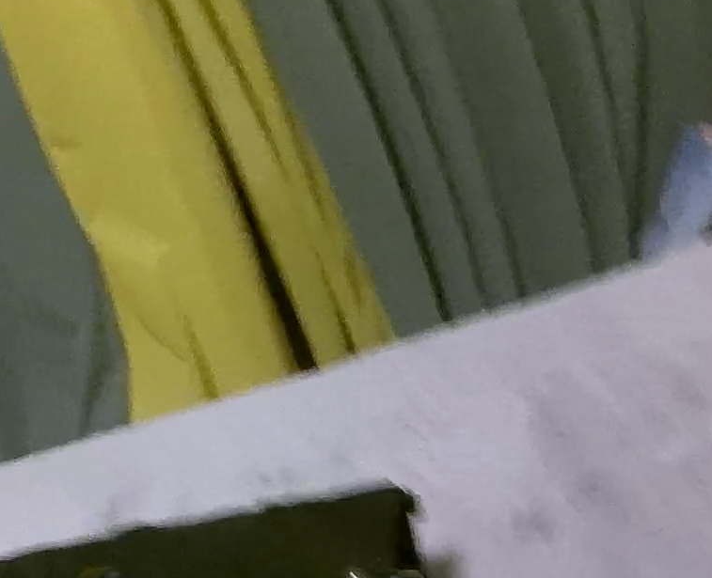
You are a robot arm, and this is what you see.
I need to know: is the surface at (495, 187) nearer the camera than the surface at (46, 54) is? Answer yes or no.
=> No.
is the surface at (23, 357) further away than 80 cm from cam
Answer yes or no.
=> Yes.
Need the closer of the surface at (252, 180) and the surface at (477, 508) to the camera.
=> The surface at (477, 508).
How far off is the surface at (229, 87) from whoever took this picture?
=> 98.8 cm.
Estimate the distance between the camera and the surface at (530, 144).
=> 113.0 cm.
